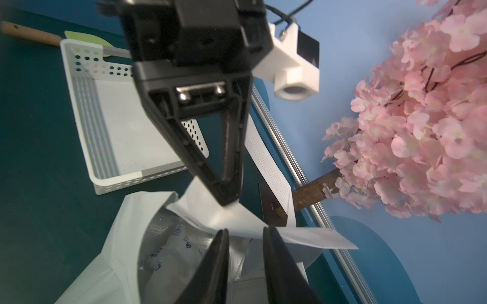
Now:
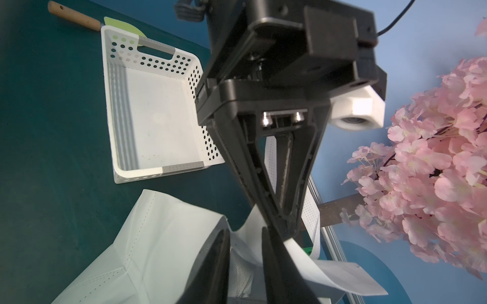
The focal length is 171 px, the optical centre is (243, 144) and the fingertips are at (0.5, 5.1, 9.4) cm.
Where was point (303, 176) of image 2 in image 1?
[239, 144]
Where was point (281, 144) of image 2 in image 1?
[222, 120]
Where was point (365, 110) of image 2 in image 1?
[297, 77]
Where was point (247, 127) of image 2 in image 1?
[167, 105]
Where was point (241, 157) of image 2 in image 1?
[166, 133]
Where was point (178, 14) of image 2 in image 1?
[100, 11]
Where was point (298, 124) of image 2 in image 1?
[223, 97]
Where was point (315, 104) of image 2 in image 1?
[233, 76]
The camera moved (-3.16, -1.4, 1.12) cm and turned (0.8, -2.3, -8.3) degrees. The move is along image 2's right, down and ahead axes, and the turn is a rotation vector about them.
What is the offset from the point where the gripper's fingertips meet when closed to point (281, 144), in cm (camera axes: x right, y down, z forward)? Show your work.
Same point in image 1: (222, 120)
Lens distortion: small
With the camera's turn undone = (222, 120) rotated by (-0.8, 2.3, 8.3) degrees = (232, 120)
Shift in x = 232 - 281 = -49 px
Pixels from centre = 232 - 243 = -11 px
Depth = (focal length * move right - pixels from centre * move ahead) / shift = (171 * (-3.16) - (-11) * 1.12) / (-49) = (-540.36 - (-12.32)) / (-49) = -528.04 / (-49) = 10.8 cm
Right of the camera = (x - centre x) * depth / focal length = (281 - 243) * 10.8 / 171 = 2.4 cm
Down from the camera = (y - centre y) * depth / focal length = (144 - 144) * 10.8 / 171 = 0.0 cm
Offset = (right, down, depth) - fingertips = (2.4, 0.0, 10.8) - (0.5, 5.1, 9.4) = (1.9, -5.1, 1.4) cm
Between the fingers? no
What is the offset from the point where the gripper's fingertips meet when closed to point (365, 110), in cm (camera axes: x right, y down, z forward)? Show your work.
Same point in image 1: (297, 77)
Lens distortion: small
With the camera's turn undone = (297, 77) rotated by (-0.8, 2.3, 8.3) degrees = (313, 88)
Shift in x = 313 - 365 = -52 px
Pixels from centre = 313 - 243 = 70 px
Depth = (focal length * move right - pixels from centre * move ahead) / shift = (171 * (-3.16) - 70 * 1.12) / (-52) = (-540.36 - 78.4) / (-52) = -618.76 / (-52) = 11.9 cm
Right of the camera ≈ 8.6 cm
Down from the camera ≈ -2.2 cm
Offset = (right, down, depth) - fingertips = (8.6, -2.2, 11.9) - (0.5, 5.1, 9.4) = (8.1, -7.3, 2.5) cm
Between the fingers? no
